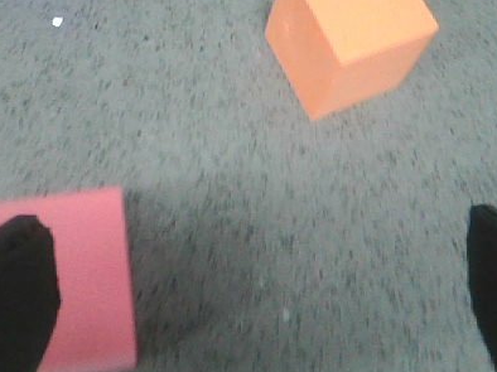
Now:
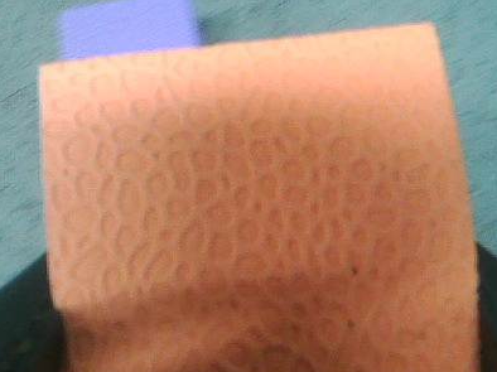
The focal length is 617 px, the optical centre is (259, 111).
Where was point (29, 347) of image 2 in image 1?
on the gripper
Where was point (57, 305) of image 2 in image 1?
moved
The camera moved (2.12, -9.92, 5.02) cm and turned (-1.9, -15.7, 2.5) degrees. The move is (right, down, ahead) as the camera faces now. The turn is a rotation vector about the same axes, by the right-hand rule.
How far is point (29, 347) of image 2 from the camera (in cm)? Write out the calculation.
Match in image 1: it moves with the camera, so can't triangulate
Estimated depth ≈ 7.4 cm
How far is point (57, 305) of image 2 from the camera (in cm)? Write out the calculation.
Match in image 1: it moved, so can't triangulate
Estimated depth ≈ 8.1 cm
